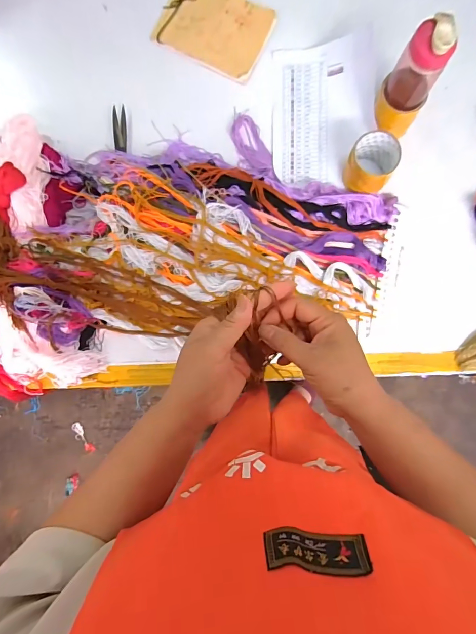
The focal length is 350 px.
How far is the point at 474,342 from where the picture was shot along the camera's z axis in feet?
2.170

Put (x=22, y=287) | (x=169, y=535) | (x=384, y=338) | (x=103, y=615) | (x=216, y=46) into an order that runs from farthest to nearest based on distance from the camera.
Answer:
(x=216, y=46) > (x=384, y=338) > (x=22, y=287) > (x=169, y=535) > (x=103, y=615)

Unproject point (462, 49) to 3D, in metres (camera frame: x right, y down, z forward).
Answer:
(0.437, -0.515, 0.734)

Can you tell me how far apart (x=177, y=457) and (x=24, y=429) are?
4.167 ft

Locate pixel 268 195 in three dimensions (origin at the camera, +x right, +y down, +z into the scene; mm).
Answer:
(56, -219, 668)

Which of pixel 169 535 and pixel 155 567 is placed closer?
pixel 155 567

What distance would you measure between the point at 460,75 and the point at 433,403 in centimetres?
101.1

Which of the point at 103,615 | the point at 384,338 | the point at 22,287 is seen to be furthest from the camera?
the point at 384,338

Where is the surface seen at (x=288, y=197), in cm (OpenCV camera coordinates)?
(9.4, -21.8, 67.5)

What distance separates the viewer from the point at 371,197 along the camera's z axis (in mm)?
693

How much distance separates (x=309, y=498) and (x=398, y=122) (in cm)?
70.5

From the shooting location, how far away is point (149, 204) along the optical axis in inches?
25.89

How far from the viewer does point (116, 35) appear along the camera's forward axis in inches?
30.40

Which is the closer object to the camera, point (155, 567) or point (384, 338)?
point (155, 567)

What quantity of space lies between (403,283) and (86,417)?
1169 mm

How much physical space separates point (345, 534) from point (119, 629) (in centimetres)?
13.5

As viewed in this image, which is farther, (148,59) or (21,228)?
(148,59)

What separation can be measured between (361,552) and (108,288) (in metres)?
0.592

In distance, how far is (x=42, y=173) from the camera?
67.8 centimetres

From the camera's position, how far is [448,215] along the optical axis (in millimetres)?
709

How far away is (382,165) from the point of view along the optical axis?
705mm

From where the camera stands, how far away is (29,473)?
1290 mm

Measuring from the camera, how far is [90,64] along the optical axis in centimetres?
76.6
